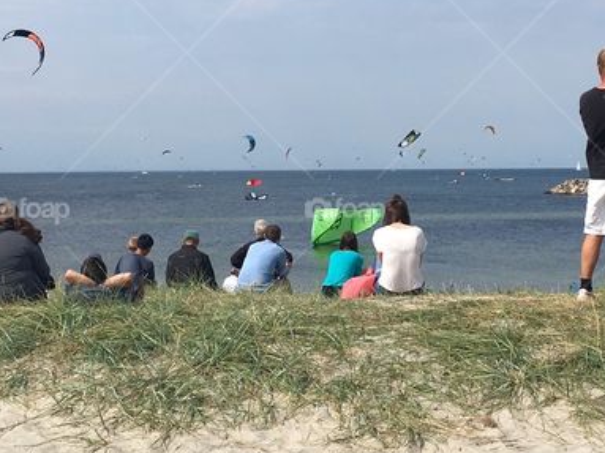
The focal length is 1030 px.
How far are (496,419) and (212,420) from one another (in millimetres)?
1661

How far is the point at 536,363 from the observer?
649 centimetres

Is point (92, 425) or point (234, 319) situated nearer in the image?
point (92, 425)

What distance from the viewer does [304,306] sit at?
7808 mm

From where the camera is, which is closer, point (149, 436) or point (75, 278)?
point (149, 436)

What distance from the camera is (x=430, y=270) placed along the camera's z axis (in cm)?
3302

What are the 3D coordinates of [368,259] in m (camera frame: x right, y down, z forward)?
(2.06, 1.02, 31.94)

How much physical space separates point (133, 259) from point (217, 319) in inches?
117

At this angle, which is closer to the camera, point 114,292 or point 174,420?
point 174,420

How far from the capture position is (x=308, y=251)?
1513 inches

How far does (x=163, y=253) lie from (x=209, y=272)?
29.3m

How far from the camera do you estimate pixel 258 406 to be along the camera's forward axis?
20.5 feet

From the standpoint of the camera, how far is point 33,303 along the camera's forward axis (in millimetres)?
8126

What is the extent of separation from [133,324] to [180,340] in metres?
0.49

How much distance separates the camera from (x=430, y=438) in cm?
583

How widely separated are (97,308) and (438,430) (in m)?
2.98

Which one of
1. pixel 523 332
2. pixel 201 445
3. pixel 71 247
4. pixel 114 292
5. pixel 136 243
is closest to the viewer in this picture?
pixel 201 445

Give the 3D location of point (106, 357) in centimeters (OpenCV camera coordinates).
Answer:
(-129, 86, 683)

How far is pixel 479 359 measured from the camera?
658cm

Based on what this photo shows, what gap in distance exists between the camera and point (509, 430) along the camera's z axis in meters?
5.89

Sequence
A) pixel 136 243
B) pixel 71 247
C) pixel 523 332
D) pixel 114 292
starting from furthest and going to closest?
1. pixel 71 247
2. pixel 136 243
3. pixel 114 292
4. pixel 523 332

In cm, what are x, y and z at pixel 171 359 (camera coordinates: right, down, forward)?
(-86, 87, 681)

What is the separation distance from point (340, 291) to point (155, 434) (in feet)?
15.5
